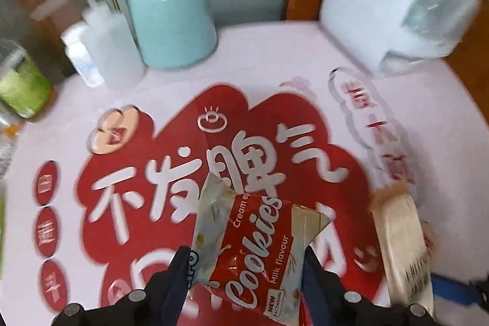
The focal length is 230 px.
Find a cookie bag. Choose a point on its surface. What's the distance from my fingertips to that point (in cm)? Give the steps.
Where the fingertips would meet: at (241, 253), depth ≈ 13.1 cm
Cookie bag: at (250, 239), depth ≈ 10.8 cm
Ahead = object depth − fingertip depth = 10.8 − 13.1 = -2.3 cm
Right of the fingertips ≈ 0.4 cm
Down from the fingertips ≈ -1.3 cm
Total distance = √(ahead² + right² + down²) = √((-2.3)² + 0.4² + (-1.3)²) = 2.7 cm
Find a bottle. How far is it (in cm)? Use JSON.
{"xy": [76, 52], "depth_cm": 20.3}
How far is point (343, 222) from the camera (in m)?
0.22
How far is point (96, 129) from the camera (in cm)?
25.3
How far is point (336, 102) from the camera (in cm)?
27.1
